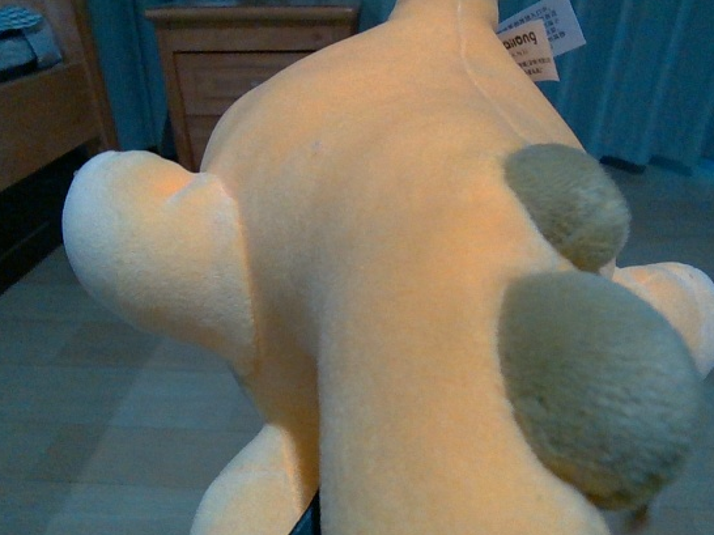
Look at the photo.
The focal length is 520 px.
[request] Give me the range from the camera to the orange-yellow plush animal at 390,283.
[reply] It's 67 millimeters away.
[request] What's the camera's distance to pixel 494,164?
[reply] About 75 millimeters.
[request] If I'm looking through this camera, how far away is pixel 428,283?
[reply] 64 millimeters from the camera.
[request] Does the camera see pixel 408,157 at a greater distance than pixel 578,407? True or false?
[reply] True.
